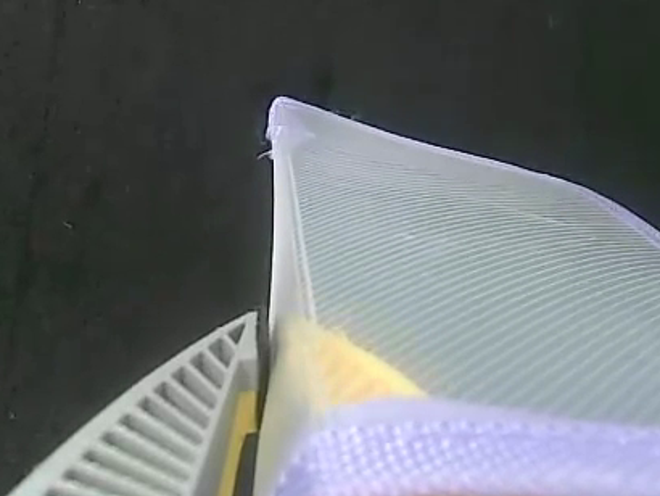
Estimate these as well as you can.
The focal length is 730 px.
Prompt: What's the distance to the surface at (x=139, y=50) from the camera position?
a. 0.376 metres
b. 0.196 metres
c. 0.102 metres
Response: b

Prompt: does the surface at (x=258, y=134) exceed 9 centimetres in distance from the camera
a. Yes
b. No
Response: a

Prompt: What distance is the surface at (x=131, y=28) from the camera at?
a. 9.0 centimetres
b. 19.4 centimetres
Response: b

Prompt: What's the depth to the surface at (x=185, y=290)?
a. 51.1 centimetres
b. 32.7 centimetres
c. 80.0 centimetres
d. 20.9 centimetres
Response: d

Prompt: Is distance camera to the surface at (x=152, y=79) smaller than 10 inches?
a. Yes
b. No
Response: a

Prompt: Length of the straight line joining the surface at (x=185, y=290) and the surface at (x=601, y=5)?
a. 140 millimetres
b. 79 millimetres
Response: a

